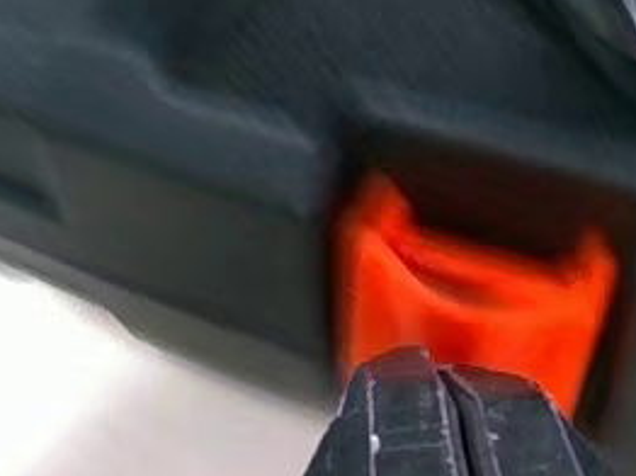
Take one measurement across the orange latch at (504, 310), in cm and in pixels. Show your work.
Physical size ~ 3.0 cm
Opposite edges: (336, 268), (600, 335)
Apparent size = sqrt((600 - 336)**2 + (335 - 268)**2) = 272 px
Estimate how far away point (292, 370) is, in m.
0.126
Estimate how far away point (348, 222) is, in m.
0.105
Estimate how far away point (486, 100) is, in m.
0.101
